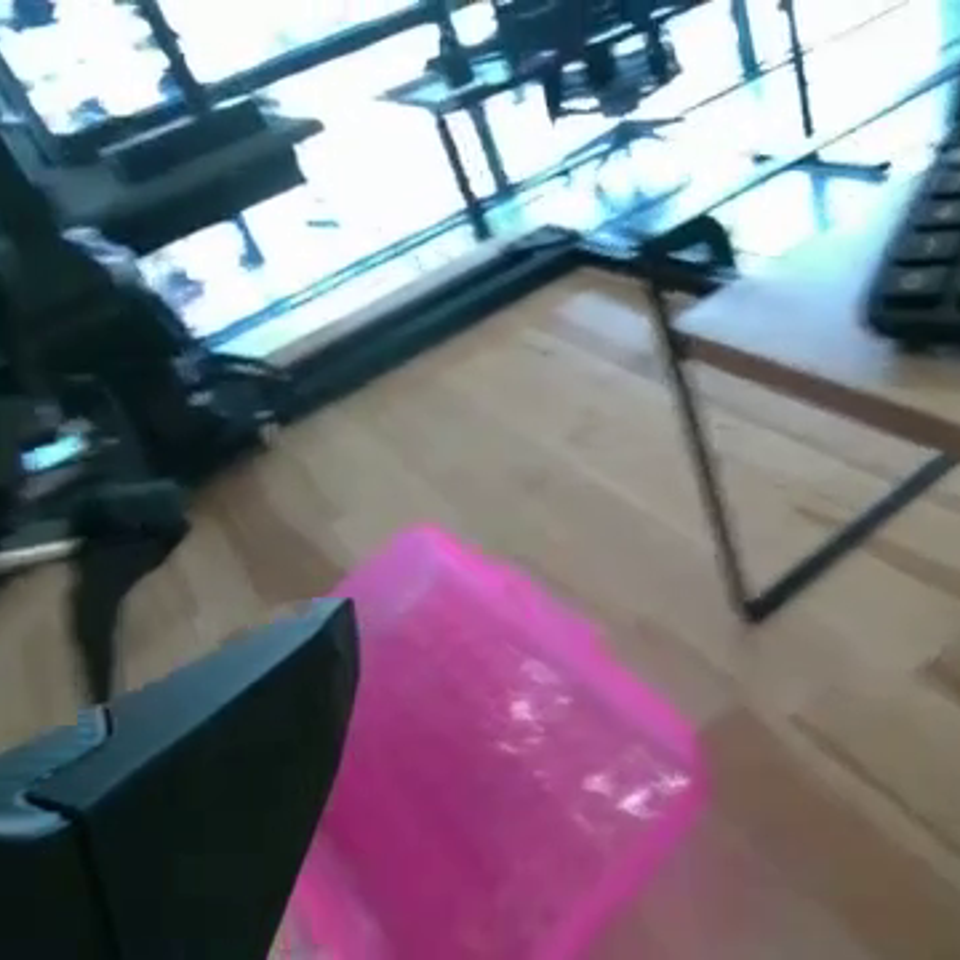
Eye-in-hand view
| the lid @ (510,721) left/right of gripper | Left |
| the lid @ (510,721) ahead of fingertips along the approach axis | 21.6 centimeters |
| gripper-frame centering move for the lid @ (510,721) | 5.1 centimeters left and 16.9 centimeters down |
